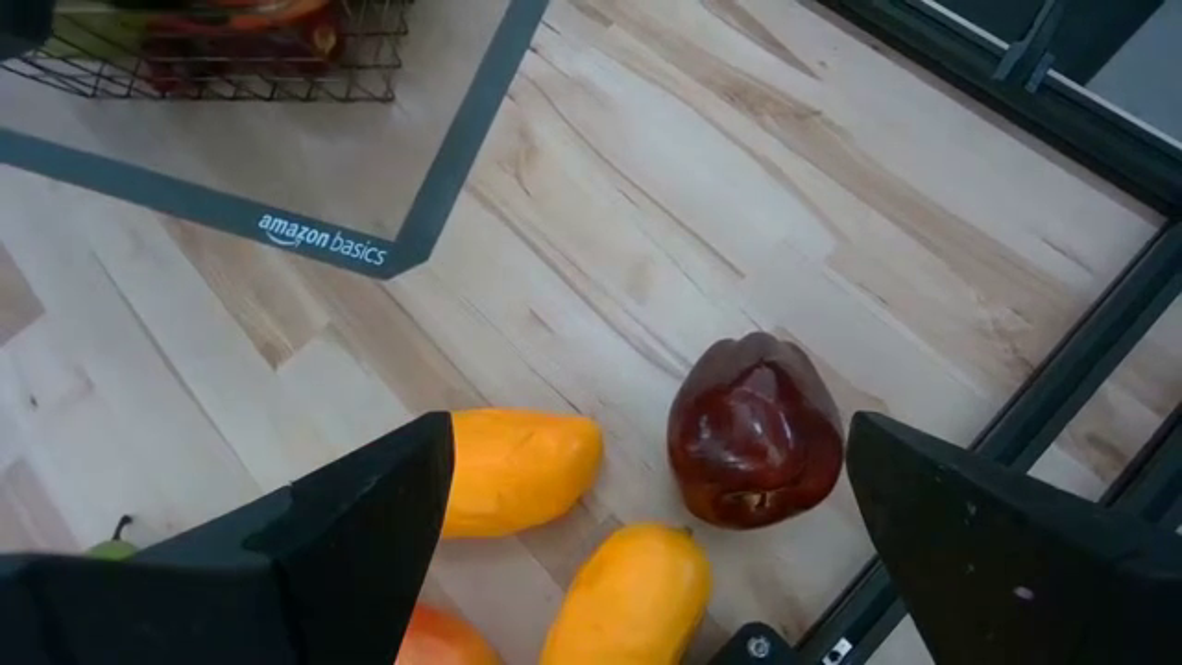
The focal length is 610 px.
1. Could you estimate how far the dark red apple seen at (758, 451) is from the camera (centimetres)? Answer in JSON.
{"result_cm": 23.4}
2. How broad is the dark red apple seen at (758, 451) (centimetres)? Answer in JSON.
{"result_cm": 7.2}
